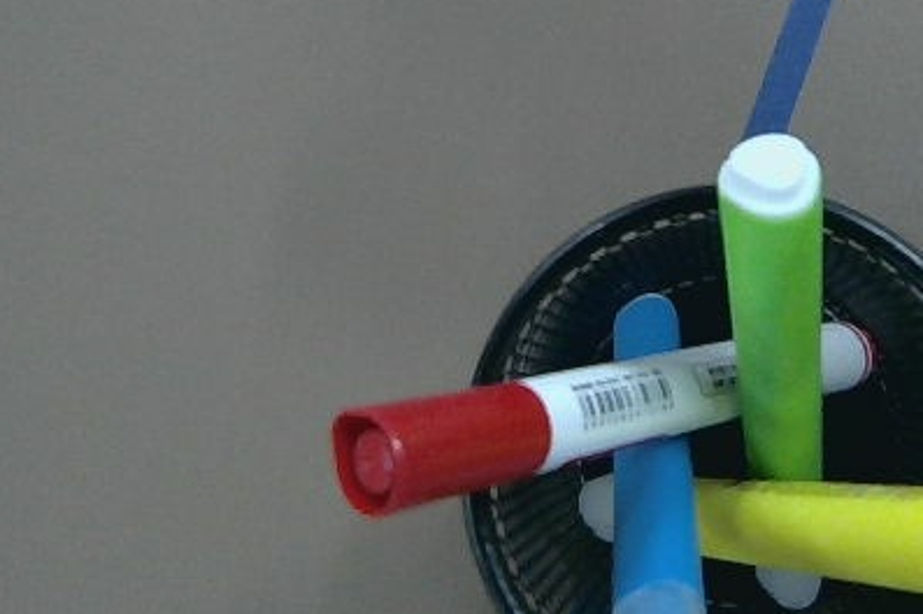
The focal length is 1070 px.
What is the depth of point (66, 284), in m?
0.299
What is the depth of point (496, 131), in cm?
29.0
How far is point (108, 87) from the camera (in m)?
0.310
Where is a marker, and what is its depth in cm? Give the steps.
Position in the image: (433, 447)
Edges: (530, 378), (546, 470)
Size in pixels = sqrt((546 - 530)^2 + (470 - 378)^2) = 93 px
Physical size: about 1.4 cm
Distance = focal length * physical size / size in pixels = 1070 * 1.4 / 93 = 16.1 cm
